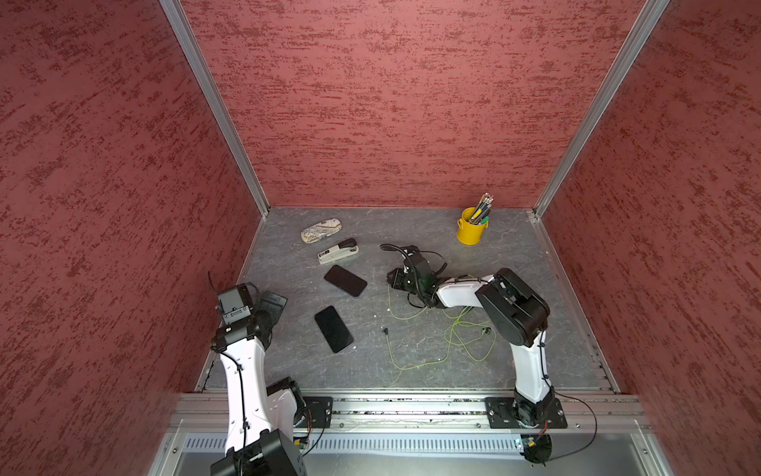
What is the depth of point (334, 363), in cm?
84.1
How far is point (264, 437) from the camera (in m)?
0.404
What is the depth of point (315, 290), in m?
0.995
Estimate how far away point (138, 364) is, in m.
0.643
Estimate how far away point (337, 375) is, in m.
0.820
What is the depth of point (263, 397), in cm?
46.7
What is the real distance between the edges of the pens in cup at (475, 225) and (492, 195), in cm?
12.5
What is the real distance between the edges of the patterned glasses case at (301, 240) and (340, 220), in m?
0.169
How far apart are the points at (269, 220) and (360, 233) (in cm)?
39.8
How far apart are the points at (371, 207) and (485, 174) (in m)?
0.495
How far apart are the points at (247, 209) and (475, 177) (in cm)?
91.3
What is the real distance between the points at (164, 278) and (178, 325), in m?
0.141
